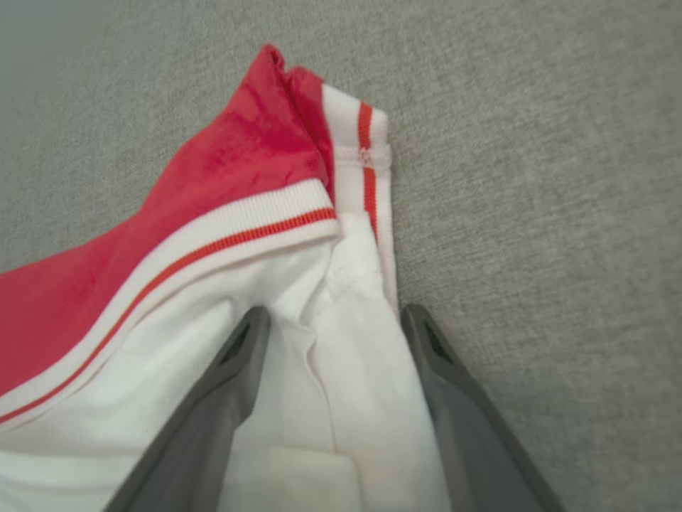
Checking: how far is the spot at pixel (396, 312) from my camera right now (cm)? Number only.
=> 8.7
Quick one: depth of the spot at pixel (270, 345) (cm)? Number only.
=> 9.2
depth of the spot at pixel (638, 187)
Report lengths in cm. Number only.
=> 7.5
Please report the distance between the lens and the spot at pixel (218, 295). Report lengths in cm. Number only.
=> 8.8
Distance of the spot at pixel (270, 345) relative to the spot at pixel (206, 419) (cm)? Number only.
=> 2.8
